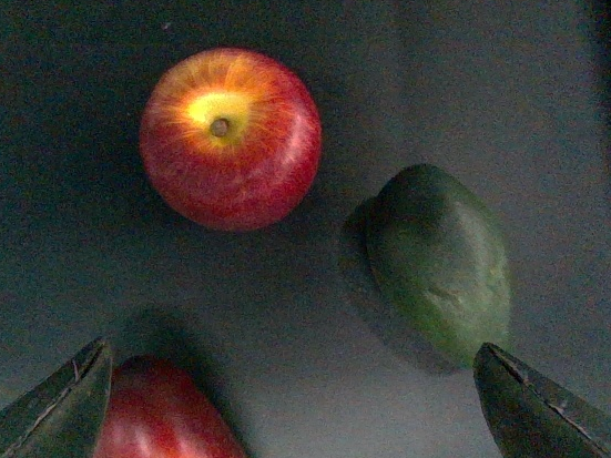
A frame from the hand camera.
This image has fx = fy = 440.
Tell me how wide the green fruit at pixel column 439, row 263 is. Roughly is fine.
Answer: 8 cm
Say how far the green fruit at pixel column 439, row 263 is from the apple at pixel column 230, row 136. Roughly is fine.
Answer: 10 cm
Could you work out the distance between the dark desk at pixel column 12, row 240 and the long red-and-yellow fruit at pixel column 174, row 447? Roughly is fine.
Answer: 14 cm
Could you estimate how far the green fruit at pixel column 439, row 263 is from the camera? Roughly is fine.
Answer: 19 cm
